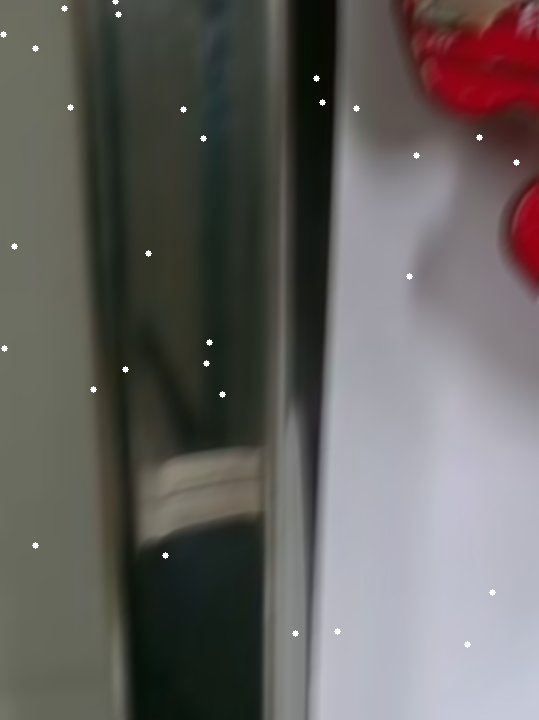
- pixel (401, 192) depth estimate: 10.4 cm.
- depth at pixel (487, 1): 9.5 cm.
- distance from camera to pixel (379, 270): 10.5 cm.
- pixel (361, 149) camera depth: 10.3 cm.
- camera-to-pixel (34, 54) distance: 9.2 cm.
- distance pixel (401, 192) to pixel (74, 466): 4.4 cm.
